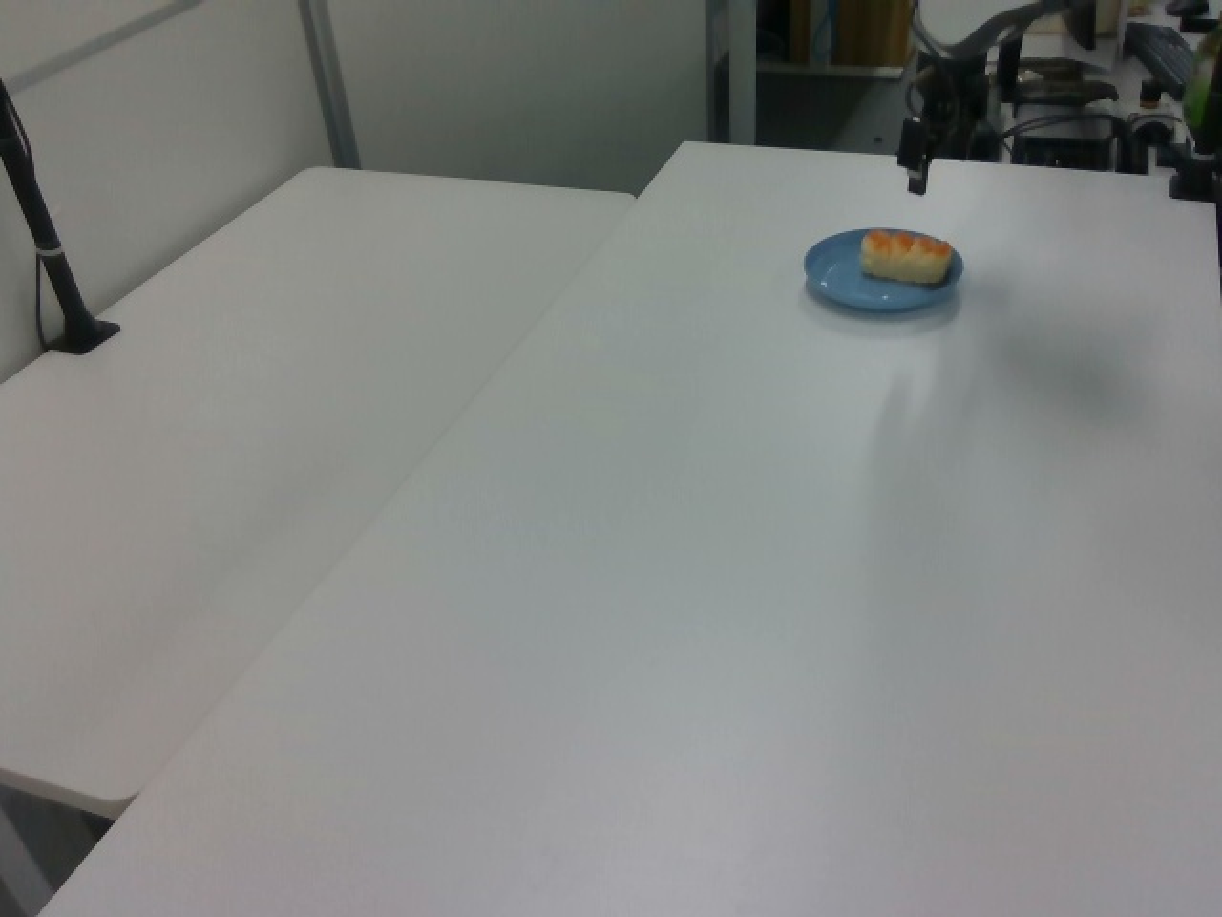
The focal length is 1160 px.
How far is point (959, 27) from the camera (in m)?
1.11
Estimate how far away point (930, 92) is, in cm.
131.2
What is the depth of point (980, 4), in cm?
109.0
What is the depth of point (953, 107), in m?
1.34
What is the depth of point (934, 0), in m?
1.12
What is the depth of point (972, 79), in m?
1.29
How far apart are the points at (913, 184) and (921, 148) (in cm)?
6.3
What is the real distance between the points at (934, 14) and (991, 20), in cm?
5.8
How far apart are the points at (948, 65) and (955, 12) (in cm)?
18.1
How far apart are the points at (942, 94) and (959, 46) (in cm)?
17.6
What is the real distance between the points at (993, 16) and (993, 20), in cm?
0.4
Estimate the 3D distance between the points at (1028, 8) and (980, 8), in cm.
4.8
